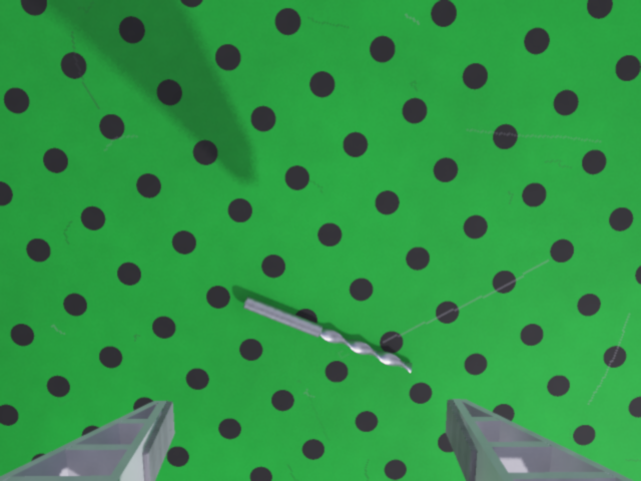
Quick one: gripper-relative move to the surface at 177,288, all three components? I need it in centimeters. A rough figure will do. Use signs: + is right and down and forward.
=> [-5, -2, 6]
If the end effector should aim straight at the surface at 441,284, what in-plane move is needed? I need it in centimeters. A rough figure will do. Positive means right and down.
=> [5, -2]
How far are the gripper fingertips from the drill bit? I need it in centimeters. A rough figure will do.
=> 5
